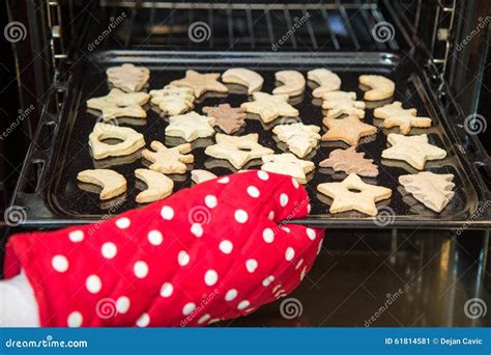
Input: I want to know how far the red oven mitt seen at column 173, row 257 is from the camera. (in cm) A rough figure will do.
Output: 112 centimetres
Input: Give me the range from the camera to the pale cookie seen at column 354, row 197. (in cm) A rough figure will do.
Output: 130 centimetres
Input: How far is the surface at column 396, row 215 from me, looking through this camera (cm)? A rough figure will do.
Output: 129 centimetres
